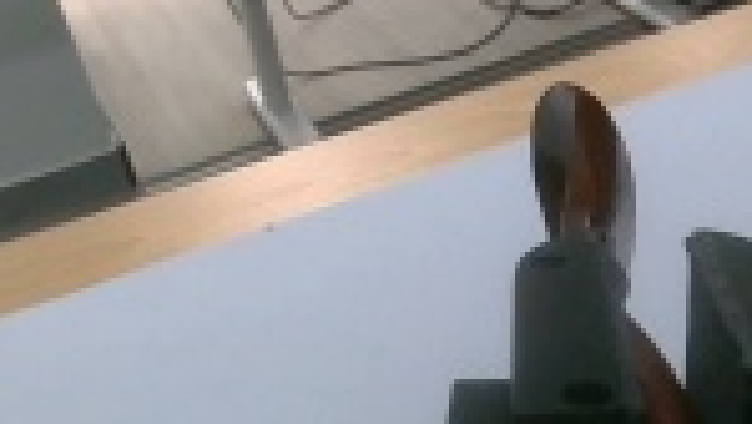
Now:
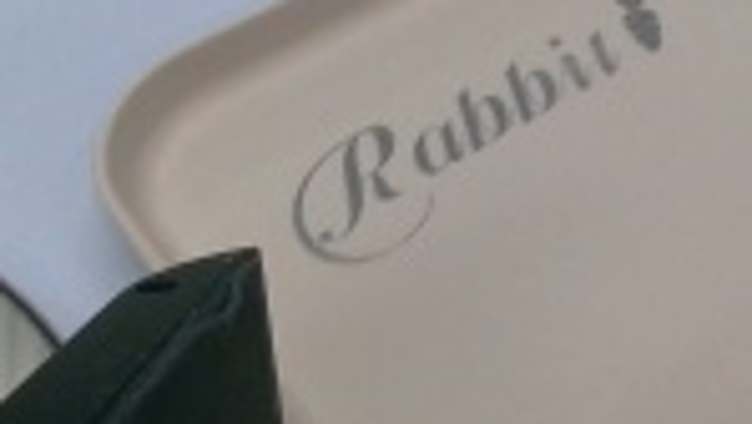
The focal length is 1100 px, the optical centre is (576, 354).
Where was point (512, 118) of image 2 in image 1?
out of view
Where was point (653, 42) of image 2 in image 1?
out of view
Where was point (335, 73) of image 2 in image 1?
out of view
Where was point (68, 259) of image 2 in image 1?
out of view
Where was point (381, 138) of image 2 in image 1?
out of view
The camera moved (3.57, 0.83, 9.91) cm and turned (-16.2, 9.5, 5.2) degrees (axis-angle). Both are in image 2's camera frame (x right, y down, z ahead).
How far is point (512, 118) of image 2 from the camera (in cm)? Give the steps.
Match in image 1: out of view, so can't triangulate
Depth by eye ≈ 24.3 cm
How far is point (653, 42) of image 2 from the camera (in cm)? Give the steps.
Match in image 1: out of view, so can't triangulate
Depth by eye ≈ 25.6 cm
